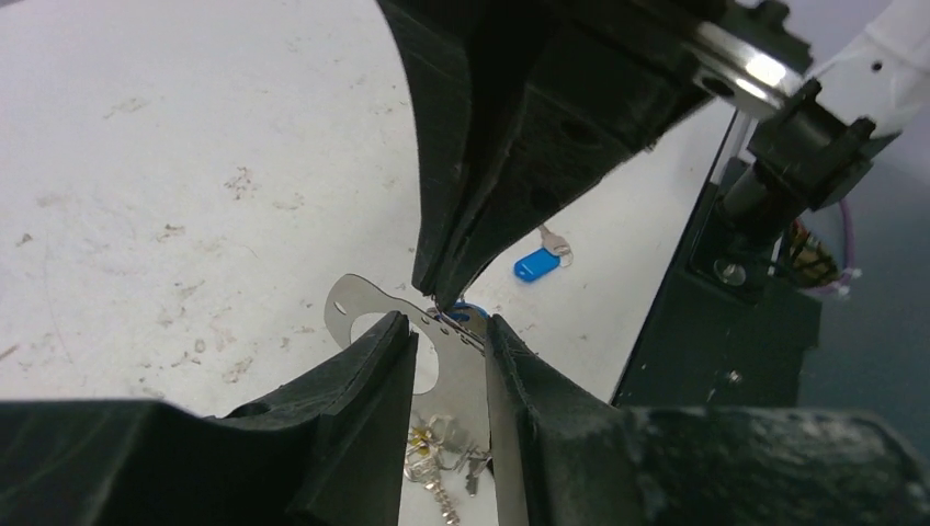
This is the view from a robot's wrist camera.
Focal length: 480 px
[request] hmm, the blue tag seen at x=541, y=262... left of my hand or right?
[reply] right
[request] The blue tag seen at x=541, y=262 — how far ahead of the fingertips along the approach axis in cm? Number only.
[reply] 18.3
